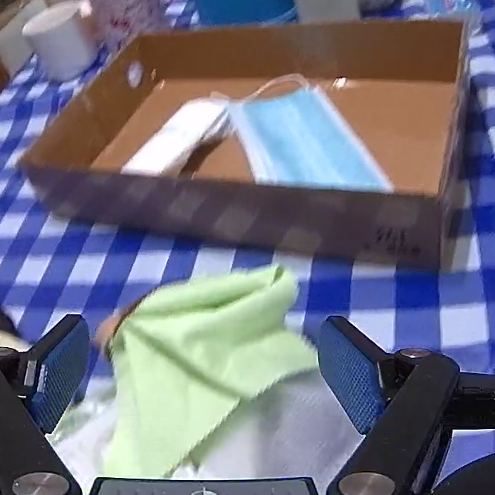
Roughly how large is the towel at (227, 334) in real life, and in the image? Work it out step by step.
Real size ≈ 11.7 cm
Edge pixels: (117, 415), (297, 285)
Size in the image = √((297 − 117)² + (415 − 285)²) = 222 px
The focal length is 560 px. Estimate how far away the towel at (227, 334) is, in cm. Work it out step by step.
Depth = focal length × real size / size in the image = 560 × 11.7 / 222 = 29.5 cm
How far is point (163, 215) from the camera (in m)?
0.41
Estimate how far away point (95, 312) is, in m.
0.39
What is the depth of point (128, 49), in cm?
56.8
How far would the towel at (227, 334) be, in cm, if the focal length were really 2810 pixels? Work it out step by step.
Depth = focal length × real size / size in the image = 2810 × 11.7 / 222 = 148.1 cm
